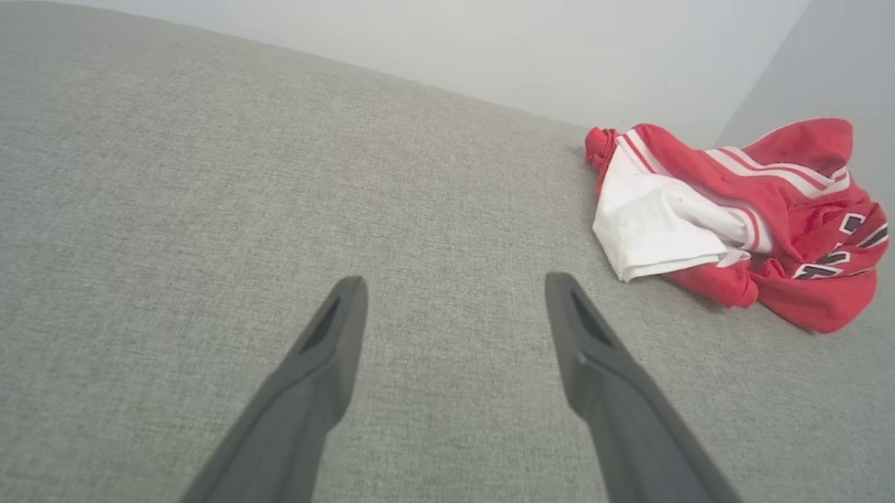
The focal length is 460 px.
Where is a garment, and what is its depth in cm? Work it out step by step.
Pixel: (794, 223)
Edge pixels: (595, 233), (885, 223)
Apparent size = √((885 − 595)² + (233 − 223)²) = 290 px
Actual size ≈ 17.5 cm
Distance = focal length × actual size ÷ apparent size = 460 × 17.5 ÷ 290 = 27.8 cm
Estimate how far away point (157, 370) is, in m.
0.167
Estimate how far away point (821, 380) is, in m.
0.259
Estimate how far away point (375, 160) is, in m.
0.295
